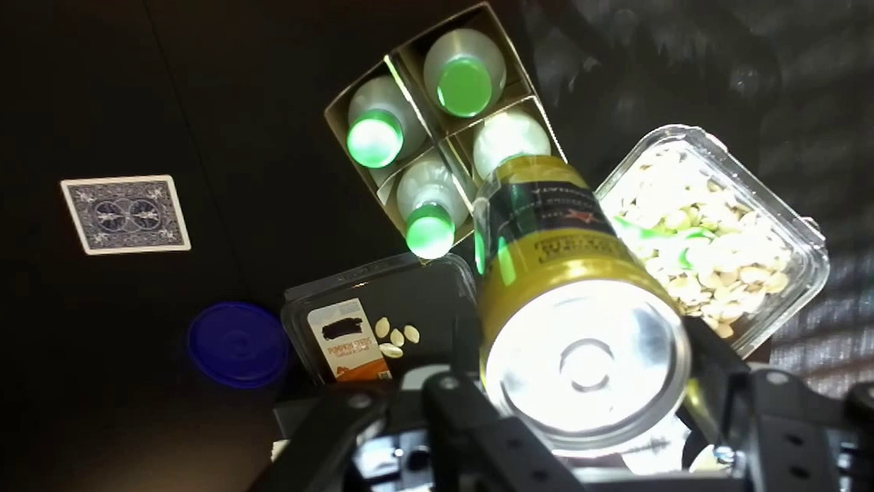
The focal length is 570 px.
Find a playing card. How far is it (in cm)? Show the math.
Location: (124, 209)
Opposite edges: (73, 217), (181, 212)
Apparent size = sqrt((181 - 73)^2 + (217 - 212)^2) = 108 px
Real size ≈ 9.1 cm
Depth = focal length * real size / apparent size = 570 * 9.1 / 108 = 48.0 cm
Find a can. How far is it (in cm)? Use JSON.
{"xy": [584, 348], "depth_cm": 15.5}
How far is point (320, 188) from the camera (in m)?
0.462
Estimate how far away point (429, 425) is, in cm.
11.6
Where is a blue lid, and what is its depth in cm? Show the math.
Location: (238, 341)
Opposite edges: (187, 345), (288, 345)
Apparent size = 288 - 187 = 101 px
Real size ≈ 9.2 cm
Depth = focal length * real size / apparent size = 570 * 9.2 / 101 = 51.9 cm
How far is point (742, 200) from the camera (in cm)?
39.8
